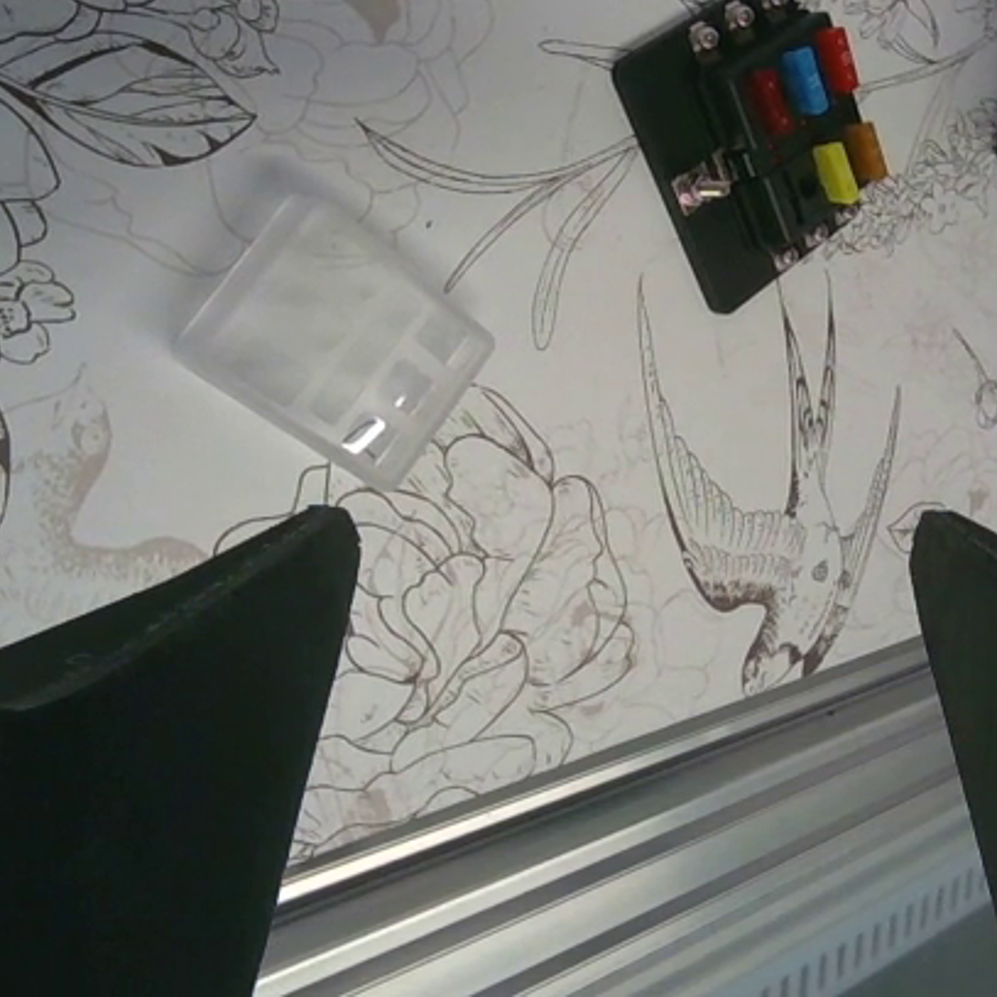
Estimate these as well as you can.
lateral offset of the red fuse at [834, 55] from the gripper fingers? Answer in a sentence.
The left/right gap between the gripper fingers and the red fuse at [834, 55] measures 0.063 m to the right.
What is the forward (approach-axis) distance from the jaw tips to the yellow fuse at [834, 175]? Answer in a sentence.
Measured along the approach axis, the fingertips are short of the yellow fuse at [834, 175] by 0.161 m.
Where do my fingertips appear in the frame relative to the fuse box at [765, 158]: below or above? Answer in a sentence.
In the frame, the fingertips are below the fuse box at [765, 158].
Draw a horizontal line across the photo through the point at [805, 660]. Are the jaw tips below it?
No.
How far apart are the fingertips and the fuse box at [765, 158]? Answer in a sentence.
The Euclidean distance from the gripper fingertips to the fuse box is 0.172 m.
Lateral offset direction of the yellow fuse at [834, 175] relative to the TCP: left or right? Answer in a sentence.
To bring the tool in line with the yellow fuse at [834, 175], nudge it right.
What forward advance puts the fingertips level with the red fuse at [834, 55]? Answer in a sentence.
The fingertips would draw level with the red fuse at [834, 55] after a forward move of 0.182 m.
